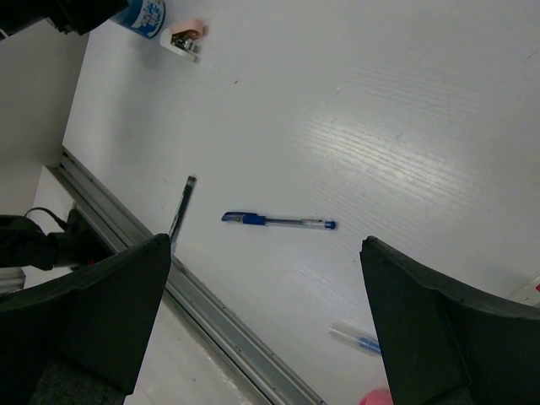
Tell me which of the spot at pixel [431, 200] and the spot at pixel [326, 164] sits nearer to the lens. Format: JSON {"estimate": "spot at pixel [431, 200]"}
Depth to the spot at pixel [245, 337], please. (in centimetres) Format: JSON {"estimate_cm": 38}
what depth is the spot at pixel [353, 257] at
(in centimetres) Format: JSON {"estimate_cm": 31}
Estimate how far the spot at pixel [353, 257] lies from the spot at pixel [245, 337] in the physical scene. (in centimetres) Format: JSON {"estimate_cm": 17}
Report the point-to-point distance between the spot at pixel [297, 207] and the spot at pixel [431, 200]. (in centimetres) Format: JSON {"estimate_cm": 13}
